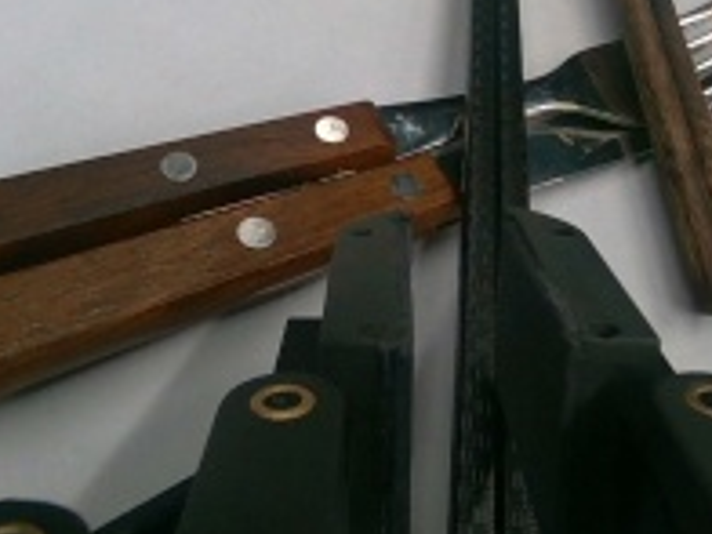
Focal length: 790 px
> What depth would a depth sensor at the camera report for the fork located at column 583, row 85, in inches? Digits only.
6.3
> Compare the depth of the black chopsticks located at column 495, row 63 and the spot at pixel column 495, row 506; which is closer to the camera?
spot at pixel column 495, row 506
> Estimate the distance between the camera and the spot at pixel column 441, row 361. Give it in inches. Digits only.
4.6
